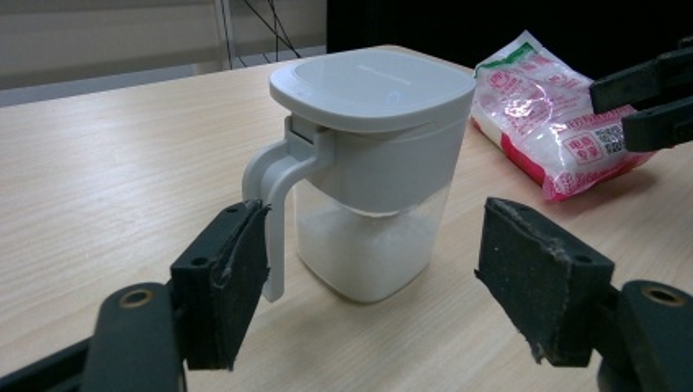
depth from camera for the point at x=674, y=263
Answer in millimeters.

234 millimeters.

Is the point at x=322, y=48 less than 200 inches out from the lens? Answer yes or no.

Yes.

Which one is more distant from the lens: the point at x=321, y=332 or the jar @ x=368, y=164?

The point at x=321, y=332.

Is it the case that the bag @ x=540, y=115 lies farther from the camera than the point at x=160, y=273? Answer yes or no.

Yes.

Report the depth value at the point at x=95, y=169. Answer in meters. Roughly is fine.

0.29 meters.

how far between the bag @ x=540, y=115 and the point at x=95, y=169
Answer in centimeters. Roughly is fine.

38 centimeters.

